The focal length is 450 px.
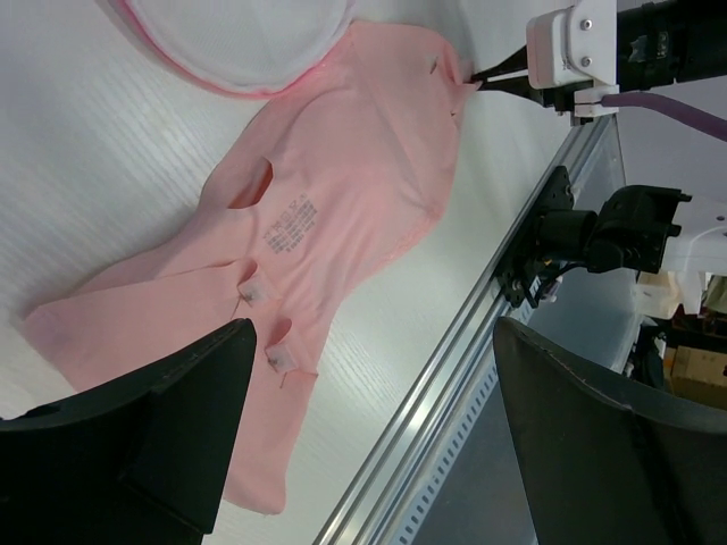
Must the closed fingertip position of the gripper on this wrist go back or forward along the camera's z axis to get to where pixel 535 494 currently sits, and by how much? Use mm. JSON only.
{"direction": "back", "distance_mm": 39}

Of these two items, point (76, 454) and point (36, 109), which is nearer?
point (76, 454)

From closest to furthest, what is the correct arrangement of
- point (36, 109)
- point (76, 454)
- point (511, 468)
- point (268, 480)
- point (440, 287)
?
point (76, 454)
point (36, 109)
point (268, 480)
point (440, 287)
point (511, 468)

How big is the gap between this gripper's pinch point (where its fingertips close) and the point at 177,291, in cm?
13.5

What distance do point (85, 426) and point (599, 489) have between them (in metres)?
0.085

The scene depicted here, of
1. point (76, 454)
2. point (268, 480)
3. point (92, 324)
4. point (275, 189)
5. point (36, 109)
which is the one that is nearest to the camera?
point (76, 454)

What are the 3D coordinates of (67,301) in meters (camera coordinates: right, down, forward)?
(-0.140, 0.013, 0.204)

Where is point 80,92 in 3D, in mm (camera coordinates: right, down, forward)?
(-134, -84, 203)

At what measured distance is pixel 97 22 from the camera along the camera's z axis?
0.667ft

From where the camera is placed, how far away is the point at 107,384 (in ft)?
0.299

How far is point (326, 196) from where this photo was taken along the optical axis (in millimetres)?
277

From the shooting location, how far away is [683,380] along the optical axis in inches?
129.49

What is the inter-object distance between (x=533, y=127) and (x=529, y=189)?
0.072 m

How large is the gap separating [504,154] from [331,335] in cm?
29.2

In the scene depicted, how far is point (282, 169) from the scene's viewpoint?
0.880ft

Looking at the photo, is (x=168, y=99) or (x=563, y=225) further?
(x=563, y=225)

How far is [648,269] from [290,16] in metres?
0.415

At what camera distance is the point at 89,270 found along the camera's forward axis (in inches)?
8.50

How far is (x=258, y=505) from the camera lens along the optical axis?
290 millimetres

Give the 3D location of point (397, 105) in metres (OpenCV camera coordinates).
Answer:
(0.022, -0.134, 0.353)

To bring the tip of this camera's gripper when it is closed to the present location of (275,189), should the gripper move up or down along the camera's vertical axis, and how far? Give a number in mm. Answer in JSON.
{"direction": "up", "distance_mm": 69}

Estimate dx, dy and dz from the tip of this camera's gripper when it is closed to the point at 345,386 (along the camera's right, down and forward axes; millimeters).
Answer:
(-20, 72, 209)

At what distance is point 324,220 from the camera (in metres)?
0.274

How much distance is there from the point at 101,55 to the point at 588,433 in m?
0.247

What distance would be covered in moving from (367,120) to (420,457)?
0.322 m

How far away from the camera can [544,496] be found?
105 mm

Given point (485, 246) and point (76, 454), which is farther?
point (485, 246)
